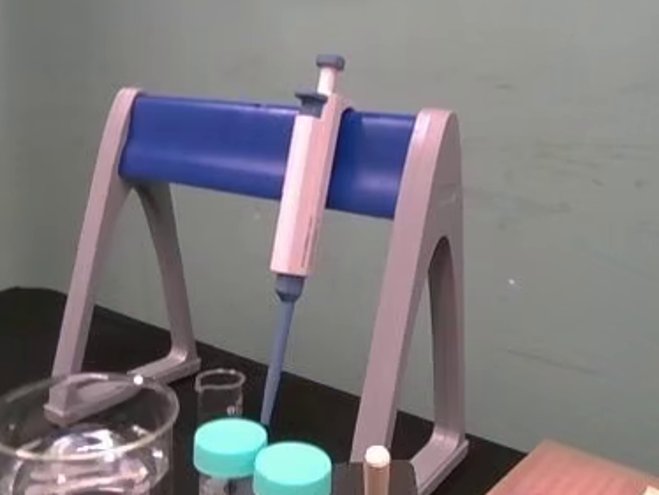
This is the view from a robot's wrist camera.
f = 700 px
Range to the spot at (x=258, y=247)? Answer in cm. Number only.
106.0
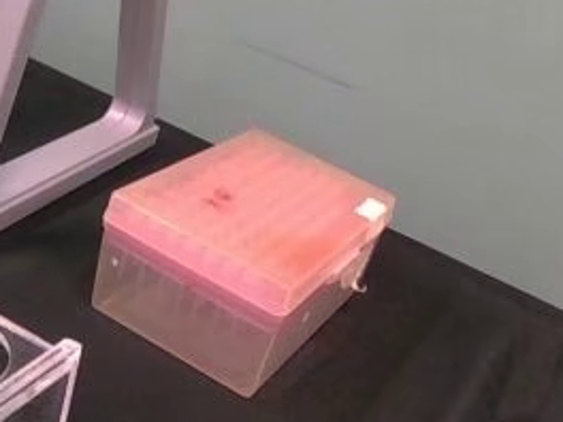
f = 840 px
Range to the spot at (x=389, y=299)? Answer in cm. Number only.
41.9
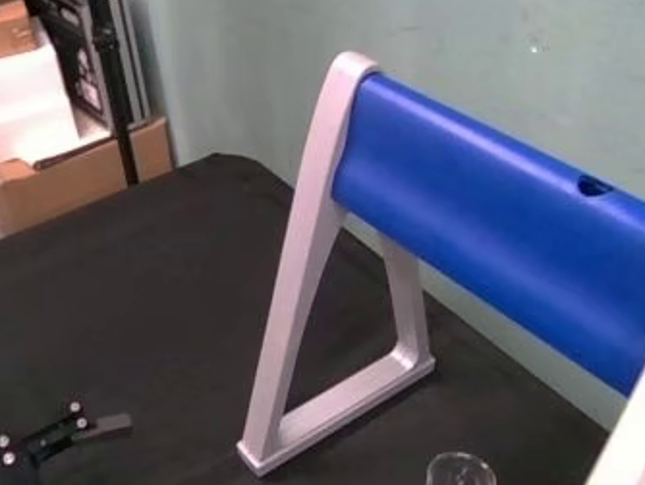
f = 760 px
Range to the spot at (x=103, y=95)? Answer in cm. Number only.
160.2
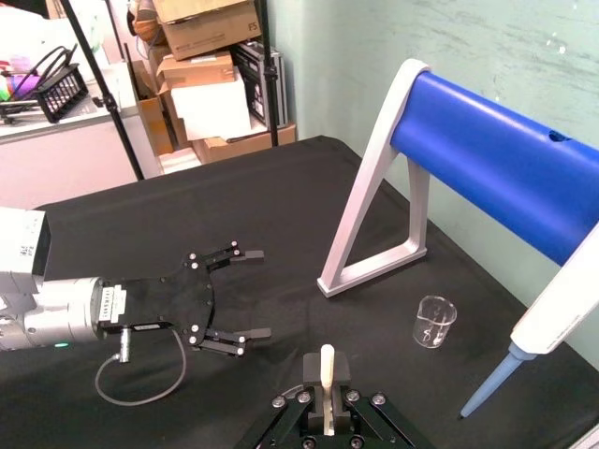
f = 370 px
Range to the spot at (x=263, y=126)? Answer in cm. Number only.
166.1
